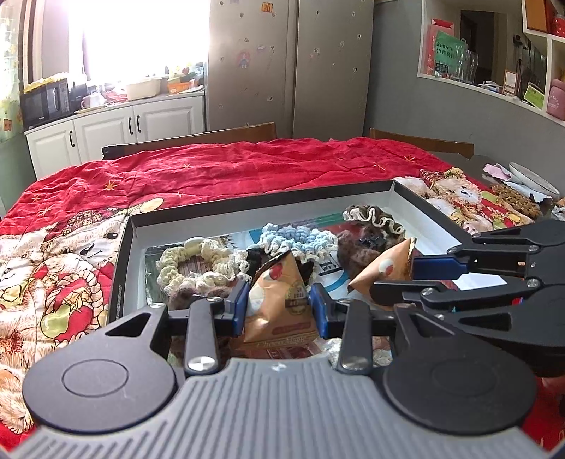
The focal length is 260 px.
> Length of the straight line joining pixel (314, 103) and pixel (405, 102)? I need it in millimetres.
~496 mm
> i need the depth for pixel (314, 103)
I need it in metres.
~1.309 m
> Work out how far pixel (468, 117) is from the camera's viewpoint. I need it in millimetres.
~835 mm
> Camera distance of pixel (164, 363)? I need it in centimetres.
~5.7 cm
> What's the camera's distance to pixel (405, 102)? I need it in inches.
~46.4 in
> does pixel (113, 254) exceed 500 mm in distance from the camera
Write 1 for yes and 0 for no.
0
